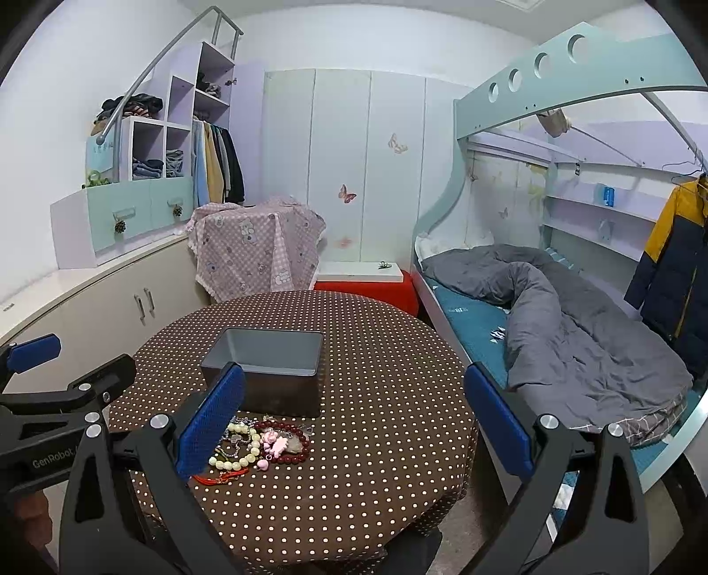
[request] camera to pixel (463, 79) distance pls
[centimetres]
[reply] It's roughly 144.6 cm from the lens.
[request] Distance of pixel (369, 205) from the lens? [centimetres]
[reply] Maybe 183.9 cm.
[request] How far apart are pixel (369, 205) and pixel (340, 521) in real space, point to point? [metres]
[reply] The distance is about 1.845 m.
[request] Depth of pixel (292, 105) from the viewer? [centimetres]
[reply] Estimated at 155.4 cm.
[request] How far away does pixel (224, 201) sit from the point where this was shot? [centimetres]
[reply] The depth is 144.5 cm.
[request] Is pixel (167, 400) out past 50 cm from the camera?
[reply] no
